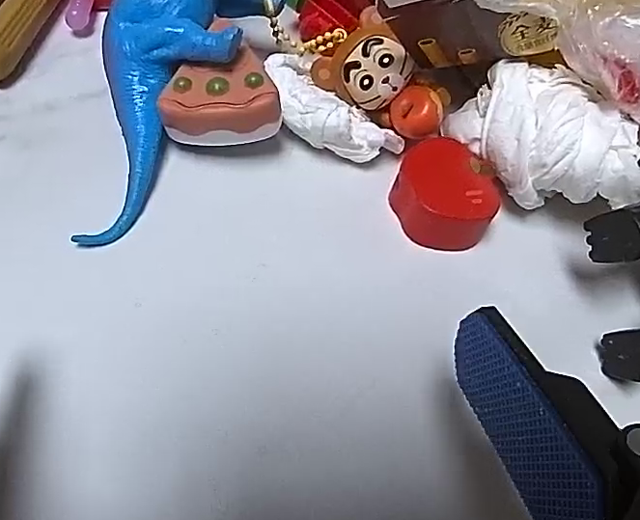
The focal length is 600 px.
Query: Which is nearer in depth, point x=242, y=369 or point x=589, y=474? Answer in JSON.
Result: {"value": "point x=589, y=474"}
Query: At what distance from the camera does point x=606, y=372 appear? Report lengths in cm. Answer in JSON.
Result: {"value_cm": 15.6}
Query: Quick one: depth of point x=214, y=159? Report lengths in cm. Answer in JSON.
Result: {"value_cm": 17.6}
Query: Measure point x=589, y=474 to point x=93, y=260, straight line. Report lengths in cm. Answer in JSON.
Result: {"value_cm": 12.7}
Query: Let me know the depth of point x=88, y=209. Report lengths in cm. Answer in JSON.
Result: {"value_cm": 15.8}
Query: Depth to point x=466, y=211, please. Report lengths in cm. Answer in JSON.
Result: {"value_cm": 16.2}
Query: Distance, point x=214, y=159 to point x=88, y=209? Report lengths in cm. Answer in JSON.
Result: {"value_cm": 4.2}
